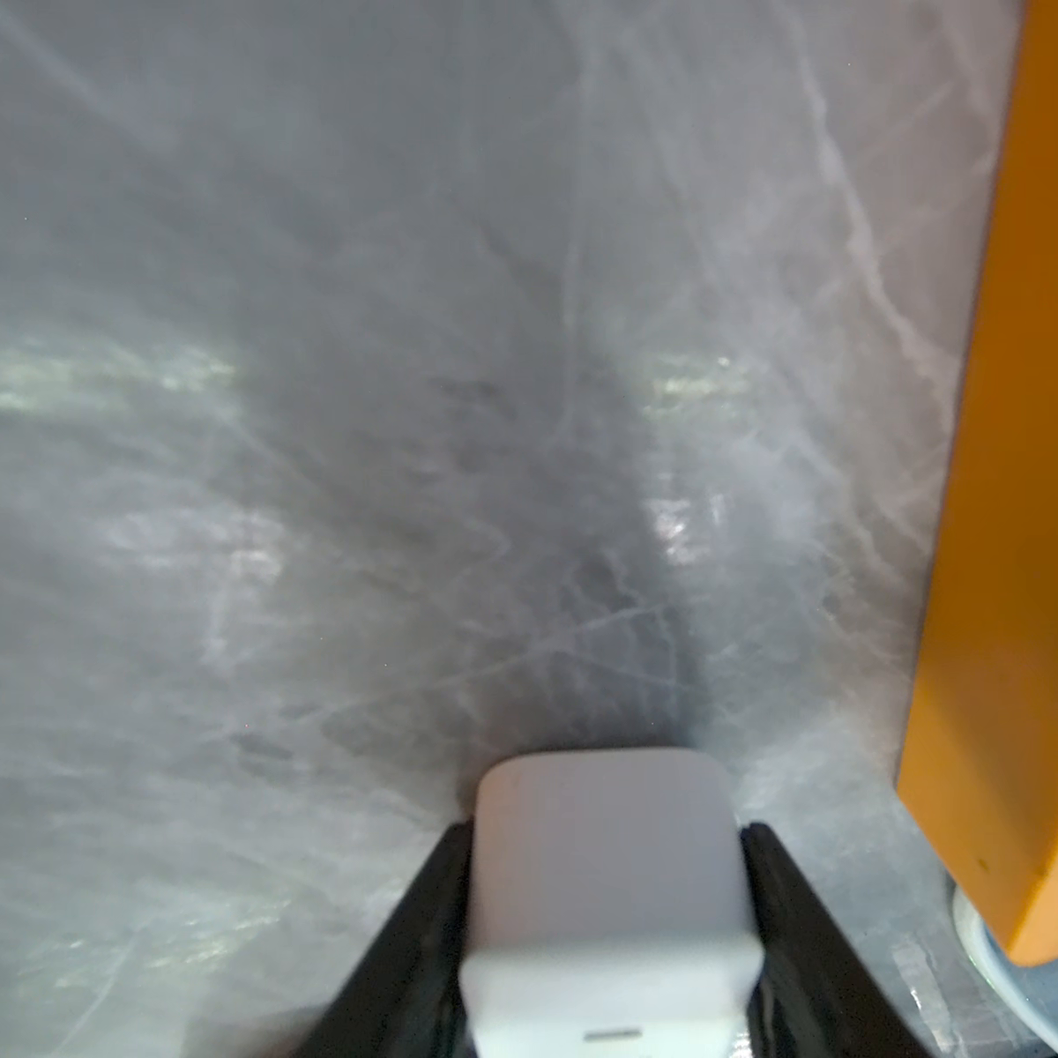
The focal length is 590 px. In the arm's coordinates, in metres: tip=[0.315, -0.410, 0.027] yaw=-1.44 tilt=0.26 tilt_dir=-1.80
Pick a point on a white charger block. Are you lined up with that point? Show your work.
White charger block: pixel (610, 964)
Spot straight below the gripper: (613, 855)
Gap right in the image ~ -0.005 m
Gap up in the image ~ 0.012 m (measured in the arm's xy plane; from this camera angle, the point appears below the landing spot)
Image right, in the arm's axes = (cos(yaw), sin(yaw)) = (cos(-1.44), sin(-1.44)) = (0.130, -0.991)
Image up, in the arm's axes = (-sin(yaw), cos(yaw)) = (0.991, 0.130)
Move = gap right * image right + gap up * image up = -0.005 * (0.130, -0.991) + 0.012 * (0.991, 0.130) = (0.011, 0.007) m
New position = tip + move = (0.315, -0.410) + (0.011, 0.007) = (0.326, -0.403) m
Length of the move = sqrt(0.011**2 + 0.007**2) = 0.013 m
Lined up (within 0.02 m)? 0.013 < 0.02, so yes
